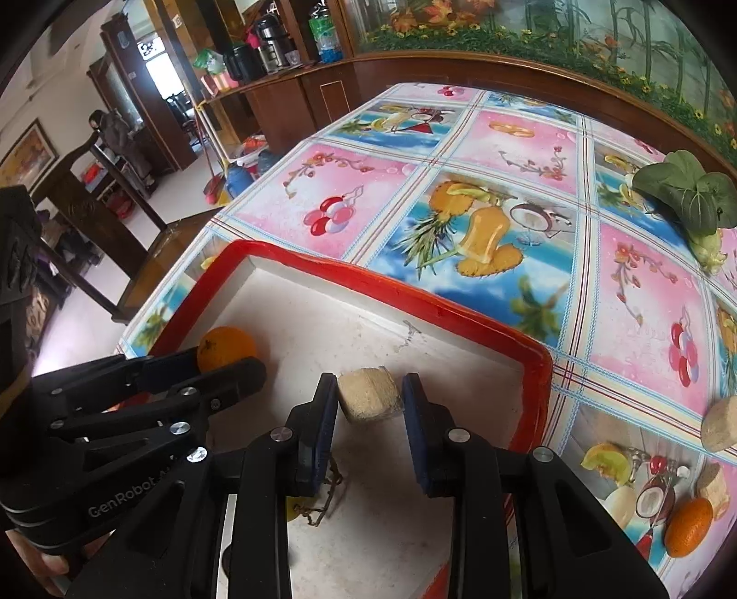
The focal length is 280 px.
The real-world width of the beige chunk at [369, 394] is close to 2.2 centimetres.
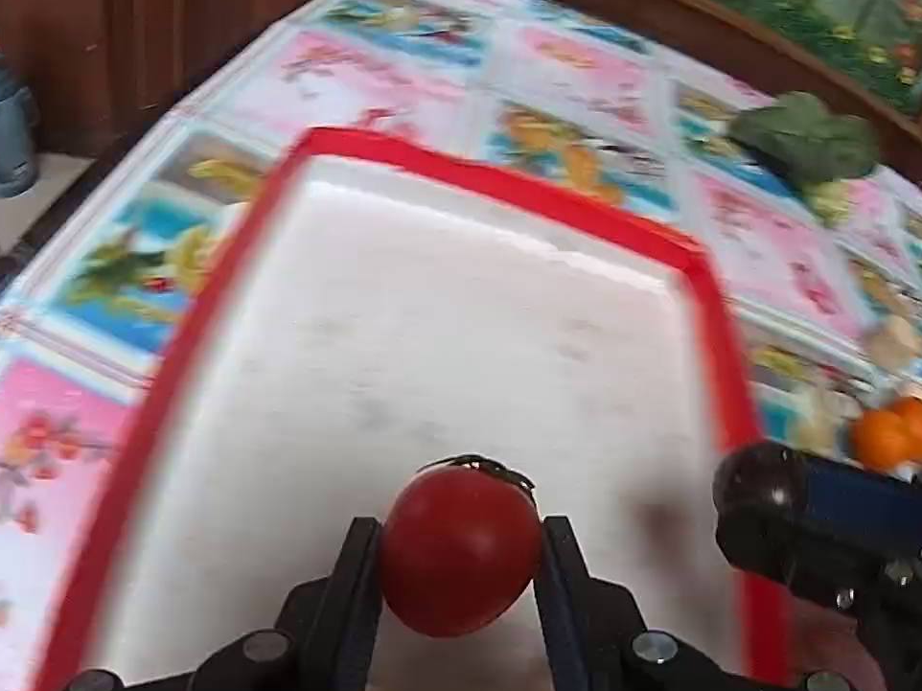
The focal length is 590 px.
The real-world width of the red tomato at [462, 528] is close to 3.0 centimetres.
